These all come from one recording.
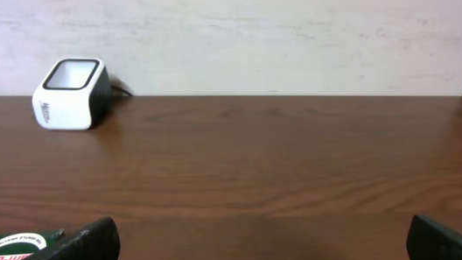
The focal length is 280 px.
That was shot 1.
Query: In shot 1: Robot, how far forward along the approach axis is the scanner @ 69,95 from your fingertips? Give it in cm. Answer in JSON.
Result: {"value_cm": 33.7}
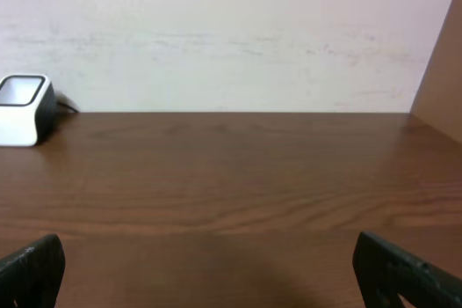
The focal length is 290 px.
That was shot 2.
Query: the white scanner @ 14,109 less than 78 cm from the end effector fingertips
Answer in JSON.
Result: {"value": true}
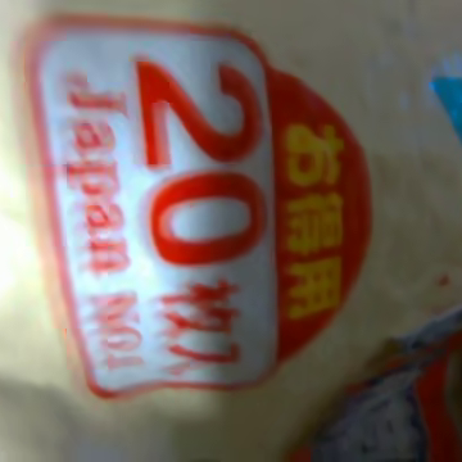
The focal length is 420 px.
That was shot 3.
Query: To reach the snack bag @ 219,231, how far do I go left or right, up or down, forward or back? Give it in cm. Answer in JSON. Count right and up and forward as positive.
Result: {"right_cm": -0.8, "up_cm": 4.0, "forward_cm": -0.4}
